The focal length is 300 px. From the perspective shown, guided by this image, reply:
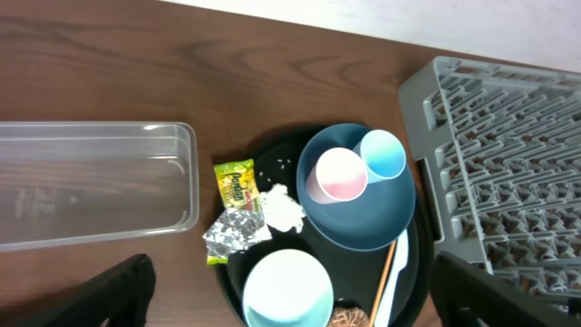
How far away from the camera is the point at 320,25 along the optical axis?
0.591 metres

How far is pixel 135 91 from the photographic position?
45.5 centimetres

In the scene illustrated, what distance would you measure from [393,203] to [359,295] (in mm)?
156

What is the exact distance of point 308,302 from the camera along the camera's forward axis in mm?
419

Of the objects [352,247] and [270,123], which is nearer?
[352,247]

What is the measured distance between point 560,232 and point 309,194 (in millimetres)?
495

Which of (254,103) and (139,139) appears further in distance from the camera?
(254,103)

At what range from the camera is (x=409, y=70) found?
0.630 metres

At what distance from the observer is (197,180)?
34.5 centimetres

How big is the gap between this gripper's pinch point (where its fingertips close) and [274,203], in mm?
342

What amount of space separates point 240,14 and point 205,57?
0.119m

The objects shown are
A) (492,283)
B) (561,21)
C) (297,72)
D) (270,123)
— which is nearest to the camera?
(492,283)

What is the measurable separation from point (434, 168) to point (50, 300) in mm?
577

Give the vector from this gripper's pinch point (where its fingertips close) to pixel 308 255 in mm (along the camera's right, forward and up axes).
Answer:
(23, 319, -95)

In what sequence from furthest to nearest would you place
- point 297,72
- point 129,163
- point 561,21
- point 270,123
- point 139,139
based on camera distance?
1. point 561,21
2. point 297,72
3. point 270,123
4. point 129,163
5. point 139,139

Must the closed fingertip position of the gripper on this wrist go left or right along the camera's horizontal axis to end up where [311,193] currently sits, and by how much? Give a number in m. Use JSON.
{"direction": "right", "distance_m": 0.030}

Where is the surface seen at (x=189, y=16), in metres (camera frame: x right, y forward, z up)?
(-0.184, 0.522, 0.263)

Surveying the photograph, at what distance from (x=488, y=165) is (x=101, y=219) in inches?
26.91

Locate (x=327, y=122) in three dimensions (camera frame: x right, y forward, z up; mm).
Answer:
(63, 533, 76)

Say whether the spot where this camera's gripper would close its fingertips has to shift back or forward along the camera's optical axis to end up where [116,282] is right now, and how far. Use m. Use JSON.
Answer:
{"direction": "back", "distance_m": 0.020}

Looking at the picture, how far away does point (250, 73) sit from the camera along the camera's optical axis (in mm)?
520

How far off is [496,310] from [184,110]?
1.548 feet

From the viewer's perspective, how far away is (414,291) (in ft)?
1.550

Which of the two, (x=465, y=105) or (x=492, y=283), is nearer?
(x=492, y=283)

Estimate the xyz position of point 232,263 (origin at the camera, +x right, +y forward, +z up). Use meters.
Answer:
(-0.084, 0.414, -0.140)

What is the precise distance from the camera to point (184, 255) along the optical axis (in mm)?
404

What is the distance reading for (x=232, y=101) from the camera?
49.5cm
